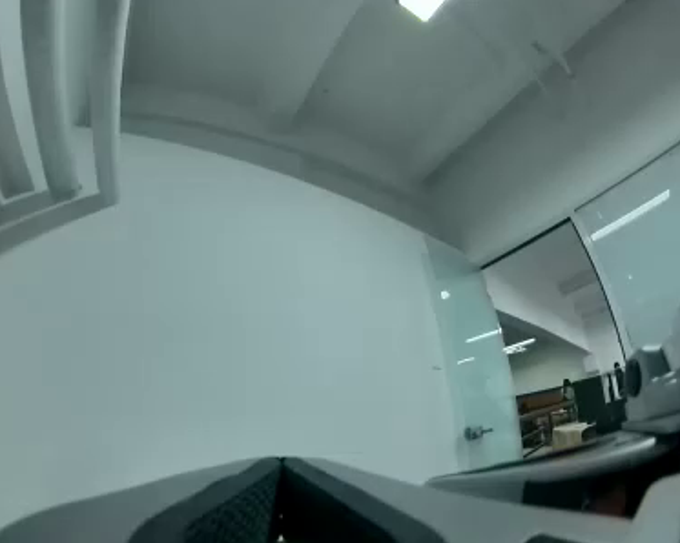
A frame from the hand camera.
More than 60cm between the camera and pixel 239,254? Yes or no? yes
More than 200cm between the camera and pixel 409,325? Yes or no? no
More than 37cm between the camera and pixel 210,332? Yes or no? yes
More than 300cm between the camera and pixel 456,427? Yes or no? no
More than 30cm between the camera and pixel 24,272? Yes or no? yes
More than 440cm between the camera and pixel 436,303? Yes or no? no
